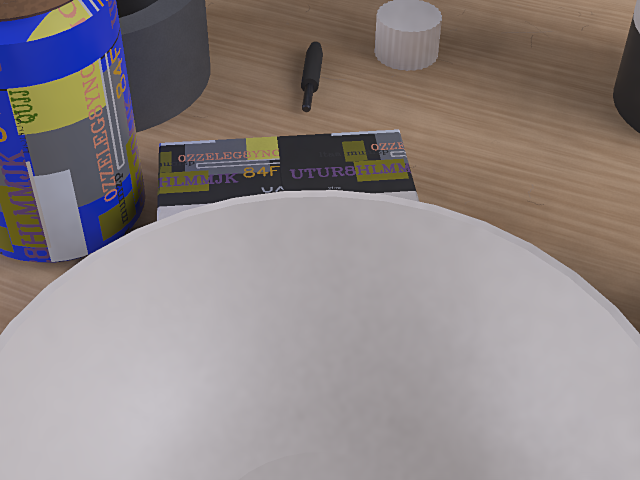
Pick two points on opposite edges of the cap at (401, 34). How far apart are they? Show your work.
Real span ~ 2.9 cm
Endpoints: (376, 33), (439, 36)
Span in pixels = sqrt((439 - 376)**2 + (36 - 33)**2) = 63 px
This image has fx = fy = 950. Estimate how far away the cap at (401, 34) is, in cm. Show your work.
Distance = focal length * real span / span in pixels = 950 * 2.9 / 63 = 43.7 cm
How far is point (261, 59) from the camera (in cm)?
45.2
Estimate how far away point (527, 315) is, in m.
0.27
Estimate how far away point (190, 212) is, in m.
0.28
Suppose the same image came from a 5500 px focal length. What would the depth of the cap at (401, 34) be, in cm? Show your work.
Distance = focal length * real span / span in pixels = 5500 * 2.9 / 63 = 253.2 cm
